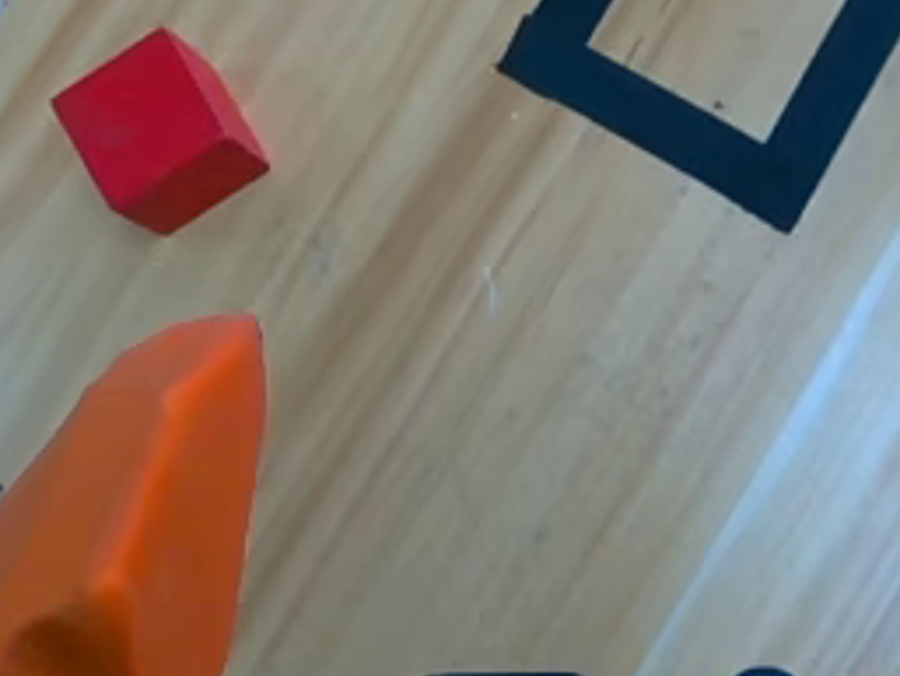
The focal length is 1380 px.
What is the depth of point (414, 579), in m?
0.404
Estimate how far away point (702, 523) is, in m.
0.399
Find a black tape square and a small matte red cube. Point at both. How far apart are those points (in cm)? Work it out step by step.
Black tape square: at (768, 176), depth ~ 41.3 cm
Small matte red cube: at (166, 145), depth ~ 38.8 cm
Difference across the image ~ 17.3 cm
Depth difference = 41.3 - 38.8 = 2.5 cm
Distance = sqrt(difference across the image**2 + depth difference**2) = sqrt(17.3**2 + 2.5**2) = 17.5 cm
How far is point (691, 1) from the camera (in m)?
0.424
